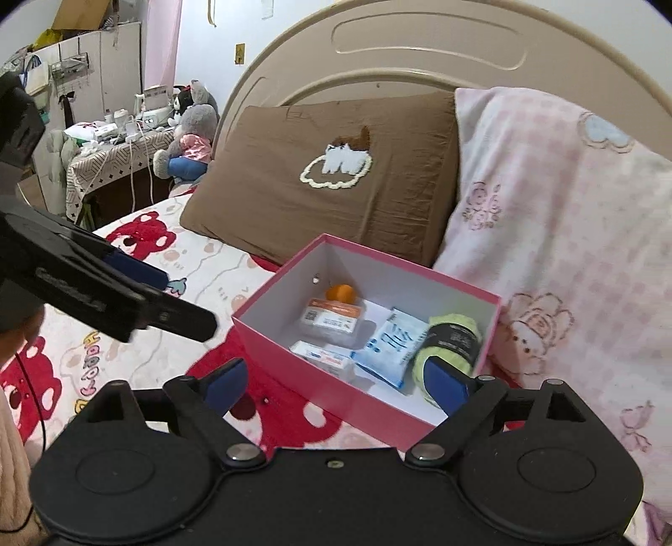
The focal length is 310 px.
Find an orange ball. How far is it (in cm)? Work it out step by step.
Location: (341, 292)
Edge pixels: (327, 290), (357, 296)
Size in the image = √((357 - 327)² + (296 - 290)²) = 31 px
Actual size ≈ 5.0 cm
Depth = focal length × actual size / size in the image = 310 × 5.0 / 31 = 50.0 cm
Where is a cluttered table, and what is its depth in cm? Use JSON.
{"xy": [113, 142], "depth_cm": 103.7}
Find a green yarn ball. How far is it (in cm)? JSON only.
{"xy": [452, 336], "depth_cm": 36.9}
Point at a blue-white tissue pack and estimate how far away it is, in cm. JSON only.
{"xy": [392, 344], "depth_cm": 42.7}
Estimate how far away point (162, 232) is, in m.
0.72
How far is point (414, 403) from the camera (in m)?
0.38
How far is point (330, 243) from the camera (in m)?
0.49
